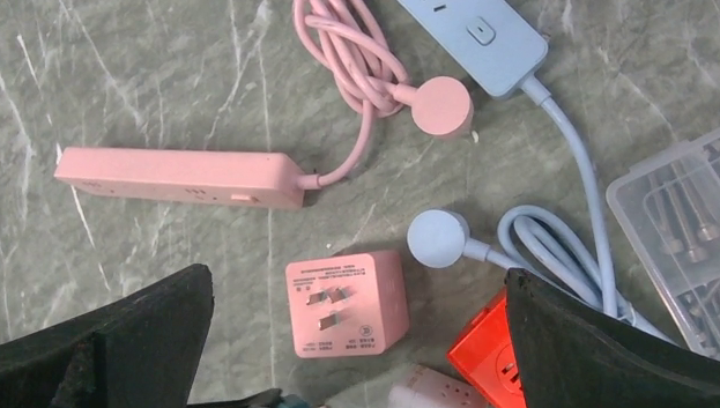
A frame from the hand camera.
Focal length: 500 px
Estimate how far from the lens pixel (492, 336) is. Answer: 0.274 m
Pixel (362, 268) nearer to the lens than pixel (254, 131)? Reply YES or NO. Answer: YES
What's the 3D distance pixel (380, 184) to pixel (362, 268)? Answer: 0.079 m
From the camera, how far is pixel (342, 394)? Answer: 0.368 m
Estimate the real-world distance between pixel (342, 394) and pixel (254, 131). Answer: 0.209 m
